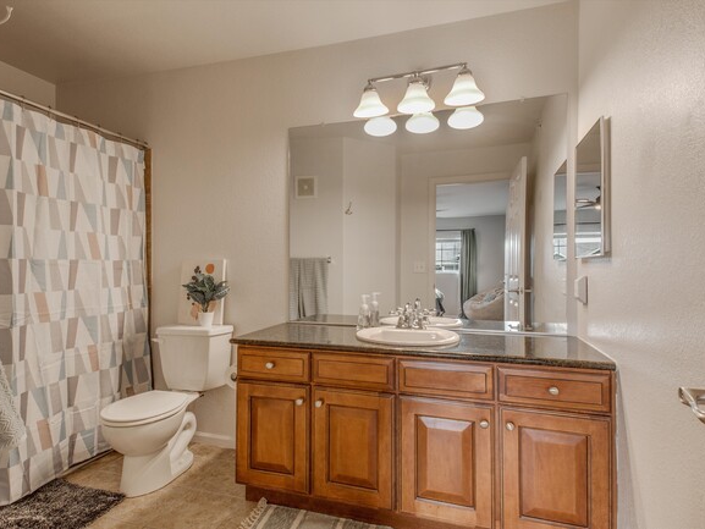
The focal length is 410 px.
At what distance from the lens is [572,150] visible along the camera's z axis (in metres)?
1.99

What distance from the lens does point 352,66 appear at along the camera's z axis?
240cm

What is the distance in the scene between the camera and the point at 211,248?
272cm

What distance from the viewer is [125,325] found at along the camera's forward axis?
2.67 m

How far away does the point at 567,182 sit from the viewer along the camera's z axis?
1970 millimetres

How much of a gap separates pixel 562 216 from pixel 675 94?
1.06 meters

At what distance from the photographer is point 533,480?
5.09 ft

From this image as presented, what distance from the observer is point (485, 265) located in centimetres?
215

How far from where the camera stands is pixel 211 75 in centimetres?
271

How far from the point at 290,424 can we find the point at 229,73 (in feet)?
7.13

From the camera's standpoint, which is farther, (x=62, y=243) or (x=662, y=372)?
(x=62, y=243)

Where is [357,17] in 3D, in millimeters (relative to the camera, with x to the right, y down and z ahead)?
(28, -1307, 2170)

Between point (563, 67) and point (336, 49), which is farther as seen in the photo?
point (336, 49)

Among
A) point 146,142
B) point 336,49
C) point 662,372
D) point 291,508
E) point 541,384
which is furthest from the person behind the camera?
point 146,142

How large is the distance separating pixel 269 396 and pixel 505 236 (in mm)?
1431

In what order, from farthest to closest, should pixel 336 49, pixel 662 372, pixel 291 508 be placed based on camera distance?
1. pixel 336 49
2. pixel 291 508
3. pixel 662 372

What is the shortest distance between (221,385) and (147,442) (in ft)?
1.92

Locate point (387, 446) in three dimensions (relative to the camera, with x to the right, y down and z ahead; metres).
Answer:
(0.15, 0.78, 1.75)

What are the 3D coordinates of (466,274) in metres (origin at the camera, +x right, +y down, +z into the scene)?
(0.61, 0.05, 2.19)

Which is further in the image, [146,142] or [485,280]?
[146,142]

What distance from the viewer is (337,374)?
72.9 inches

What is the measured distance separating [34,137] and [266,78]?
1.29m

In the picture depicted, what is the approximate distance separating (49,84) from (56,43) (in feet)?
2.23
